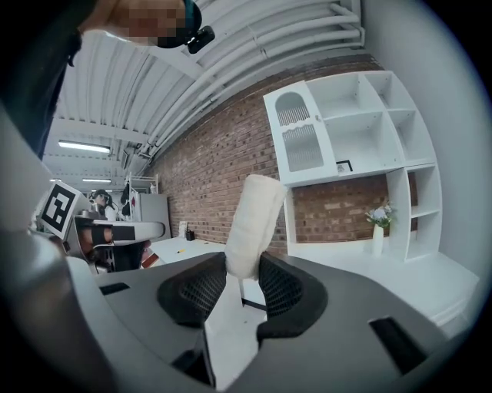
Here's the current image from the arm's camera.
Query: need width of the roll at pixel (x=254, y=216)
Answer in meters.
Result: 0.040 m.
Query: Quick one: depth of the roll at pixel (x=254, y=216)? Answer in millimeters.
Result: 97 mm.
